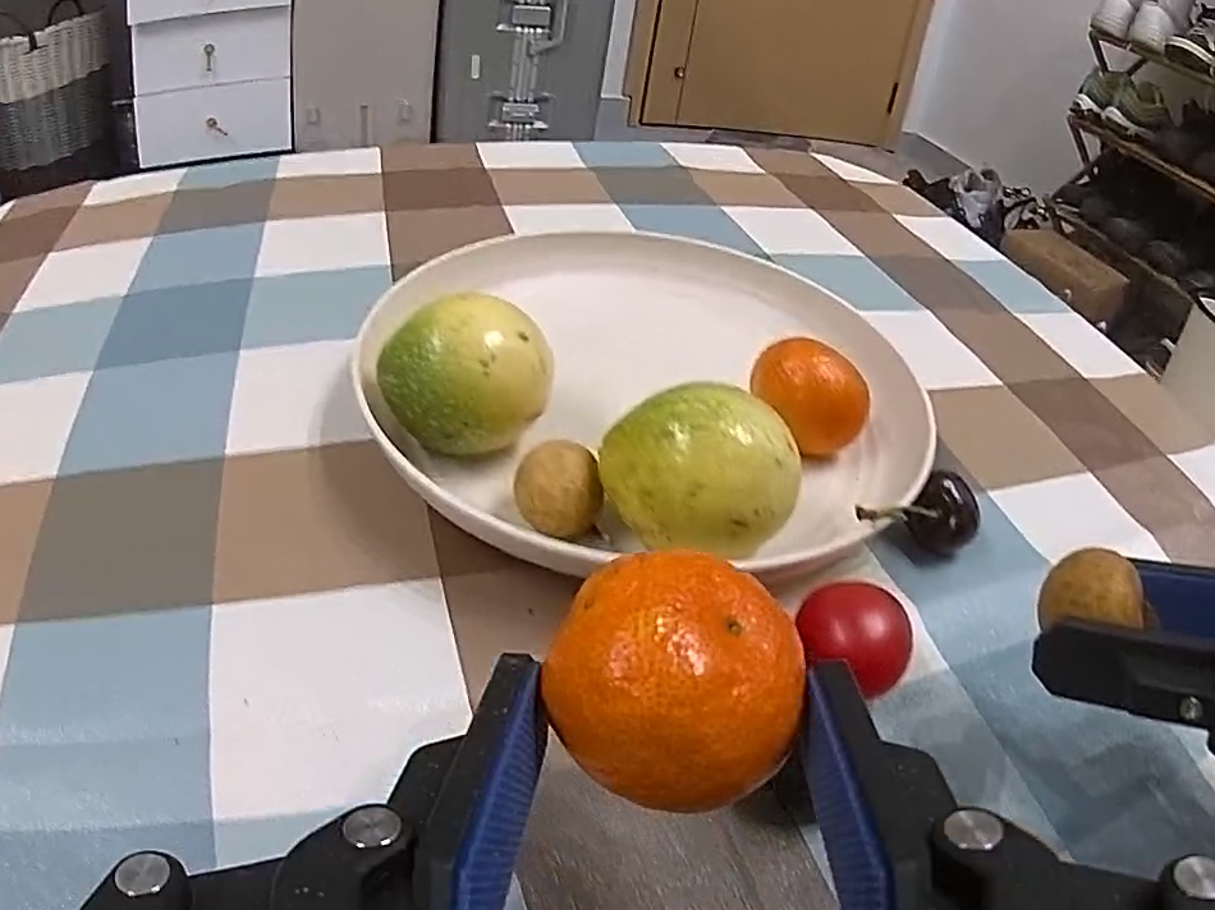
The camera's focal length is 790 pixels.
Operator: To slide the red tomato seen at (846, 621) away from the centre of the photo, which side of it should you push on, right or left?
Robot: left
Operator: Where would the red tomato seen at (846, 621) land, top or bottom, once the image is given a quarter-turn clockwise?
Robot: bottom
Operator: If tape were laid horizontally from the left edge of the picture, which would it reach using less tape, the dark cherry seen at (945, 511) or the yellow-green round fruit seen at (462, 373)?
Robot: the yellow-green round fruit
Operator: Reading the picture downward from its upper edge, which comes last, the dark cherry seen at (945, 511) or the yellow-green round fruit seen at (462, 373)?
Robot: the dark cherry
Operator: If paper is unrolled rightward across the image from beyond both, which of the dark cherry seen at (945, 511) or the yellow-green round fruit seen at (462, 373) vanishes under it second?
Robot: the dark cherry
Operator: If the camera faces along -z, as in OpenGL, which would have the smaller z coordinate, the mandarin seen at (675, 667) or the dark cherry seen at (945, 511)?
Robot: the dark cherry
